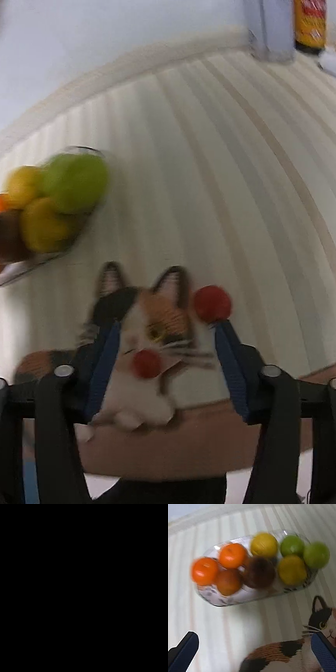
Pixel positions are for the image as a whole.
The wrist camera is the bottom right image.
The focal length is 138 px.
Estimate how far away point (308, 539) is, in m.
0.324
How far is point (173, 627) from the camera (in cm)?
28.8
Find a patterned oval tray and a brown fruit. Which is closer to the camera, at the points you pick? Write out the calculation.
Patterned oval tray: at (230, 600), depth ~ 27.5 cm
Brown fruit: at (260, 572), depth ~ 23.1 cm
Compare the depths: 23.1 < 27.5
Closer to the camera: brown fruit
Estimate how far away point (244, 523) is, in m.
0.373
